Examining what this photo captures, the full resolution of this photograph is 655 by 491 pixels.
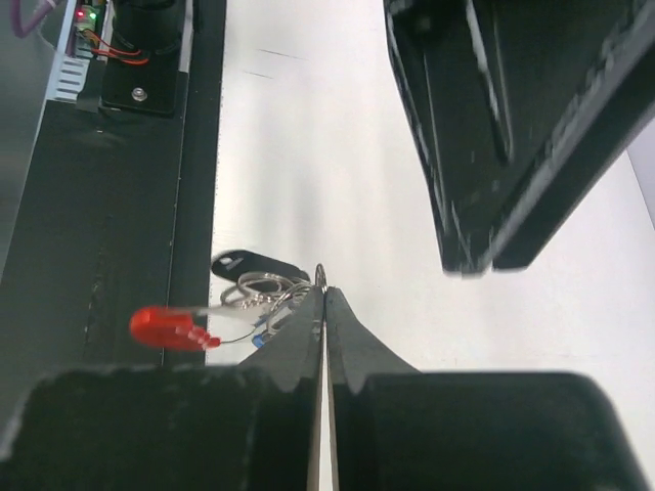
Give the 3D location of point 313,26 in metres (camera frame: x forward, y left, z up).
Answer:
(0.548, 0.021, 0.310)

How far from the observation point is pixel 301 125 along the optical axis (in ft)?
1.581

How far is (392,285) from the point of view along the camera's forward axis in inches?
17.63

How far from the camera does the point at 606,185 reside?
0.656 m

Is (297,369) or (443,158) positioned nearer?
(297,369)

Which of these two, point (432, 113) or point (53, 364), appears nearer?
point (432, 113)

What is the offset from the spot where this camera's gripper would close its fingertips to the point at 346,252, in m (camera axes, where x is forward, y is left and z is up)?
(0.292, -0.021, 0.016)

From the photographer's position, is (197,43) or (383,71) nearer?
(197,43)

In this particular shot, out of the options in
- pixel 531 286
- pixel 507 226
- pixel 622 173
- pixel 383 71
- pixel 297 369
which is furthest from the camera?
pixel 622 173

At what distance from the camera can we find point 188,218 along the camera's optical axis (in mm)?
395

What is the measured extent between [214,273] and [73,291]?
0.386ft

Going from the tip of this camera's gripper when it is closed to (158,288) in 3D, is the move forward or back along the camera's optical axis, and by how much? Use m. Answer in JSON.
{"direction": "forward", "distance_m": 0.209}

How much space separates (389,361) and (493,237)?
5.4 cm

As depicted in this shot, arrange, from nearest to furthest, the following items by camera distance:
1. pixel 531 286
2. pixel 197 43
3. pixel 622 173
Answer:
pixel 197 43 → pixel 531 286 → pixel 622 173

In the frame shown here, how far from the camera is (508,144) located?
0.109 meters

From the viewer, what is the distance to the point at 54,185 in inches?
14.11

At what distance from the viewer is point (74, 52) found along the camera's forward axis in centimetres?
41.2

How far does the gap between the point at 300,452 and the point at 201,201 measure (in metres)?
0.380

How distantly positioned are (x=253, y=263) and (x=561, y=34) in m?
0.338

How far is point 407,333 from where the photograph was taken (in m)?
0.433

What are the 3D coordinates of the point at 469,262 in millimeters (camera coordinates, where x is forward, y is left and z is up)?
(119, -42, -3)

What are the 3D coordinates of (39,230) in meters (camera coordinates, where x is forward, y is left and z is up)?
(0.341, 0.250, 0.017)

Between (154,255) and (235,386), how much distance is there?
0.368 m

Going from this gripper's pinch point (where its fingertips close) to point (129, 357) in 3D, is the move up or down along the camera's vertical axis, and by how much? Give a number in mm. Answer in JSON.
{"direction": "down", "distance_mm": 72}

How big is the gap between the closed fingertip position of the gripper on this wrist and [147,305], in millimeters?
258

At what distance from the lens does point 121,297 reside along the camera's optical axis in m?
0.345

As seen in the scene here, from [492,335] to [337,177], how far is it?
0.263 m
